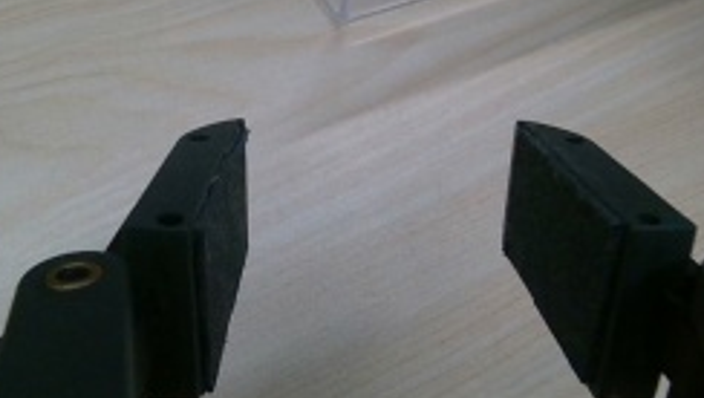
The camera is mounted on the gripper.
Give the depth of the surface at (555, 284) relative to the camera. Roughly is fine.
93mm
Give the depth of the surface at (693, 263) relative to the camera. Roughly is fine.
78mm
Give the depth of the surface at (688, 183) relative to the camera. Roughly is fine.
176mm
Give the depth of the surface at (630, 134) relative to the camera. Roughly is fine.
182mm
Give the depth of the surface at (252, 134) relative to the camera. Roughly is fine.
164mm
Give the depth of the surface at (154, 223) relative to the camera. Roughly is fine.
76mm
Estimate the distance between the camera and the surface at (370, 376). Roughly is fine.
138mm
